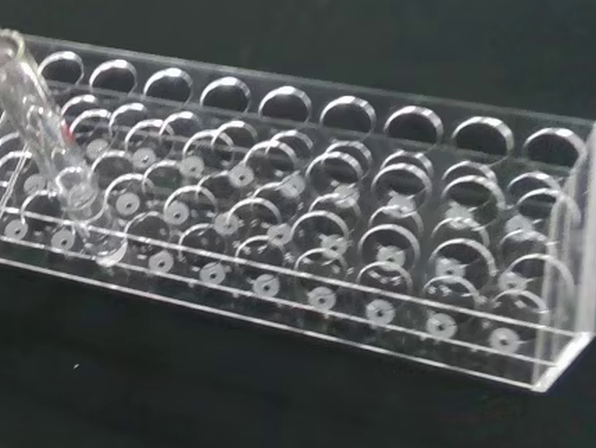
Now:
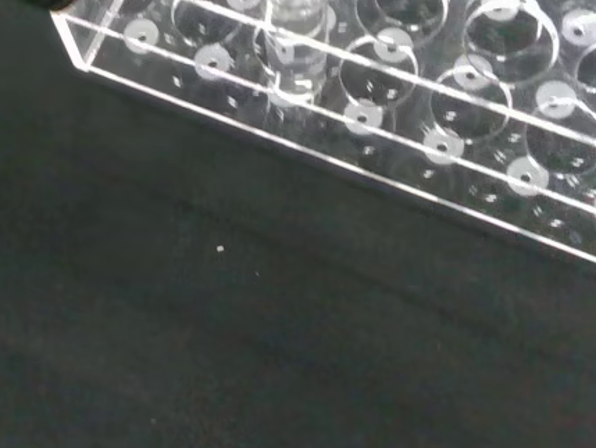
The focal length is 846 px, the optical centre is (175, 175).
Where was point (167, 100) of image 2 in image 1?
[36, 272]
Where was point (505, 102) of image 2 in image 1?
[251, 240]
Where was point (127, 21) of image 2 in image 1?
[5, 223]
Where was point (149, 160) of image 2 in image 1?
[27, 315]
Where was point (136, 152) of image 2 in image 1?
[18, 310]
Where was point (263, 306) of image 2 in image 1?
[107, 402]
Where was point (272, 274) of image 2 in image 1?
[112, 379]
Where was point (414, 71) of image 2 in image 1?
[192, 229]
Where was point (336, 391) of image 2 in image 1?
out of view
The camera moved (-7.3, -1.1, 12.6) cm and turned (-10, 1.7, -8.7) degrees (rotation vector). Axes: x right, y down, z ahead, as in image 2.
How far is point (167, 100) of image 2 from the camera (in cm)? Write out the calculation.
Match in image 1: (36, 272)
Lens distortion: small
Without the rotation = (36, 272) rotated by (10, -1.7, 8.7) degrees = (9, 100)
Shift in x = 9 - 167 = -158 px
Pixels from centre = 9 - 175 = -166 px
Depth = (focal length * move right - pixels from centre * move ahead) / shift = (846 * (-7.3) - (-166) * 12.6) / (-158) = (-6175.8 - (-2091.6)) / (-158) = -4084.2 / (-158) = 25.8 cm
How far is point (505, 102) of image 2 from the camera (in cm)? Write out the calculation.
Match in image 1: (251, 240)
Lens distortion: small
Without the rotation = (251, 240) rotated by (10, -1.7, 8.7) degrees = (226, 101)
Shift in x = 226 - 505 = -279 px
Pixels from centre = 226 - 175 = 51 px
Depth = (focal length * move right - pixels from centre * move ahead) / shift = (846 * (-7.3) - 51 * 12.6) / (-279) = (-6175.8 - 642.6) / (-279) = -6818.4 / (-279) = 24.4 cm
